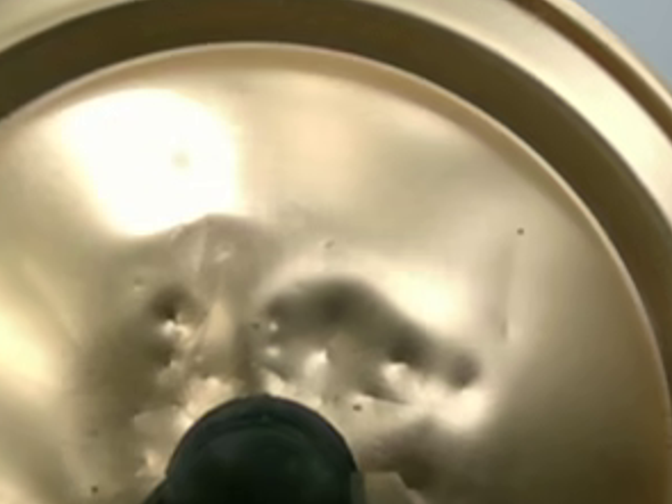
(1) Checking: how far is the gold lid located at x=306, y=194 from my camera right now? Answer in mm.
Solution: 167 mm
(2) Point x=438, y=60 is less than 300 mm from camera, true? Reply YES or NO.
Solution: YES
(3) The gold lid located at x=306, y=194 to point x=543, y=468, how far? Answer in mm.
Solution: 67 mm
